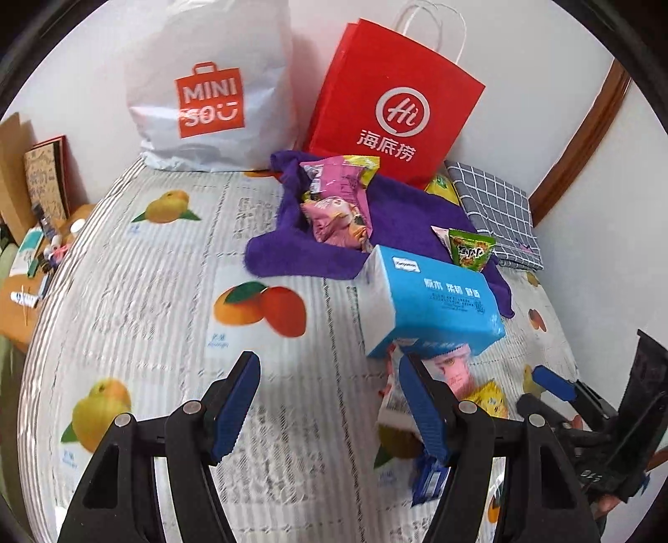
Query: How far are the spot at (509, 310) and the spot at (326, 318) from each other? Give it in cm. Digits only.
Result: 30.9
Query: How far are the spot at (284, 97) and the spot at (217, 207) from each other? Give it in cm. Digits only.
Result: 16.9
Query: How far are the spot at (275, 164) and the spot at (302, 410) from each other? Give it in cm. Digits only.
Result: 32.2
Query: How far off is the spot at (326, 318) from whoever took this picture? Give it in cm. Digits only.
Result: 23.5
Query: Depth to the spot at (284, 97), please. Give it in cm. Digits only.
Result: 26.2
